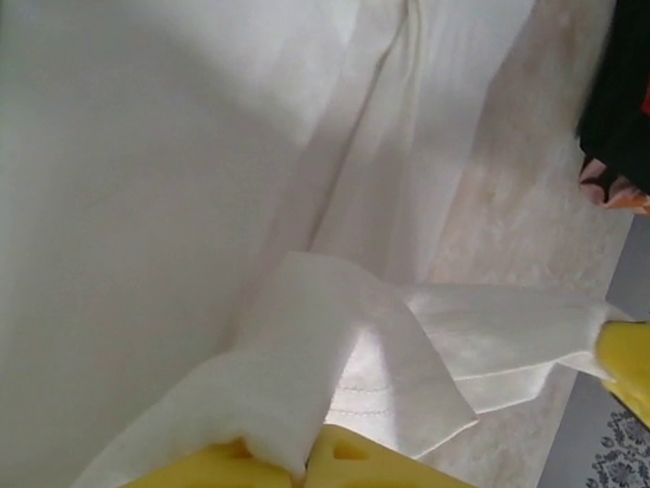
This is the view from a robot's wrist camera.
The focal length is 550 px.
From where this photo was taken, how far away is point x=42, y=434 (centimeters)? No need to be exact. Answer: About 18 cm.
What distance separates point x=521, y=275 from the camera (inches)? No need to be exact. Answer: It's about 18 in away.
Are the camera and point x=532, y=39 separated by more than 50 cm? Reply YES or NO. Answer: NO.
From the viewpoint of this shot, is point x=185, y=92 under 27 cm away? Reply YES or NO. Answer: YES.
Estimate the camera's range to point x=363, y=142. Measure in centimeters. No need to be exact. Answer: Looks like 26 cm.
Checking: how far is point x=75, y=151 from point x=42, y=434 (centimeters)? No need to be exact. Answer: About 10 cm apart.
